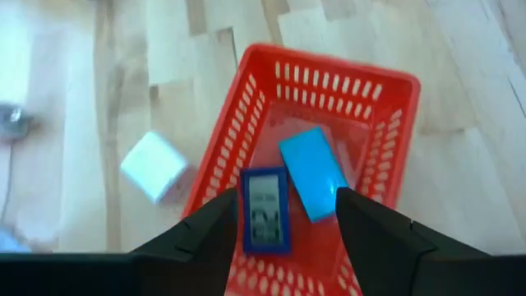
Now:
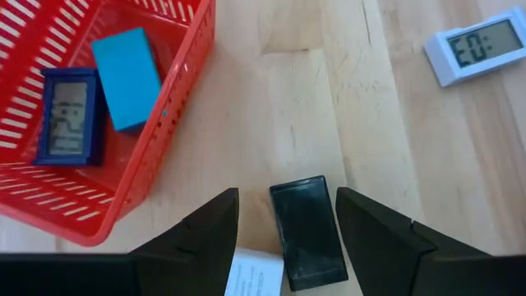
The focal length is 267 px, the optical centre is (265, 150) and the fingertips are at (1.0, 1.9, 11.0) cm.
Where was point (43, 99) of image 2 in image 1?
[241, 194]
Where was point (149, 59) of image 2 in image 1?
[332, 154]
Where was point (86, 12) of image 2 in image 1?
[261, 114]
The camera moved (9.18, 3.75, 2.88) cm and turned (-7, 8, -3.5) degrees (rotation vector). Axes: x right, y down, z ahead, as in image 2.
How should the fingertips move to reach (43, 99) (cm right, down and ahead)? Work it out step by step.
Same point in image 1: (241, 194)
Lens distortion: small
Without the rotation = (241, 194) rotated by (7, -8, 3.5) degrees = (202, 159)
Shift in x = 202 - 43 = 159 px
Pixels from centre = 202 - 265 = -63 px
Depth = (focal length * move right - pixels from centre * move ahead) / shift = (267 * 9.18 - (-63) * 2.88) / 159 = (2451.06 - (-181.44)) / 159 = 2632.5 / 159 = 16.6 cm
Right of the camera: about -14.0 cm
Down from the camera: about -3.2 cm
Offset = (right, down, depth) - fingertips = (-14.0, -3.2, 16.6) - (1.0, 1.9, 11.0) = (-15.0, -5.1, 5.6) cm
Between the fingers? no
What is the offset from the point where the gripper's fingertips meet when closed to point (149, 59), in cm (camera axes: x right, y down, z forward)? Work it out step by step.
Same point in image 1: (332, 154)
Lens distortion: small
Without the rotation = (332, 154) rotated by (7, -8, 3.5) degrees = (294, 124)
Shift in x = 294 - 149 = 145 px
Pixels from centre = 294 - 265 = 29 px
Depth = (focal length * move right - pixels from centre * move ahead) / shift = (267 * 9.18 - 29 * 2.88) / 145 = (2451.06 - 83.52) / 145 = 2367.54 / 145 = 16.3 cm
Right of the camera = (x - centre x) * depth / focal length = (149 - 265) * 16.3 / 267 = -7.1 cm
Down from the camera = (y - centre y) * depth / focal length = (59 - 150) * 16.3 / 267 = -5.6 cm
Offset = (right, down, depth) - fingertips = (-7.1, -5.6, 16.3) - (1.0, 1.9, 11.0) = (-8.1, -7.5, 5.3) cm
Between the fingers? no
